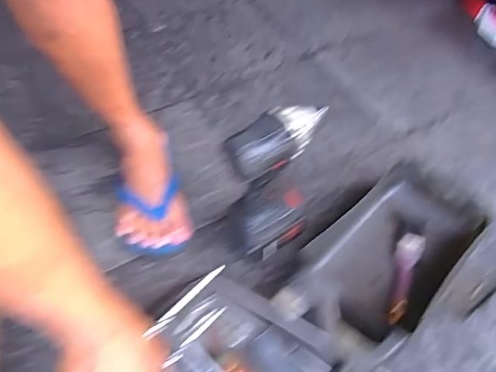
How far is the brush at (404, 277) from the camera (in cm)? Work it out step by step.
Edge pixels: (416, 232), (389, 323)
True size across the view ≈ 14.6 cm
Size in the image = √((416 − 389)² + (323 − 232)²) = 95 px
Focal length ≈ 440 px
Distance from the camera = focal length × true size ÷ size in the image = 440 × 14.6 ÷ 95 = 67.6 cm
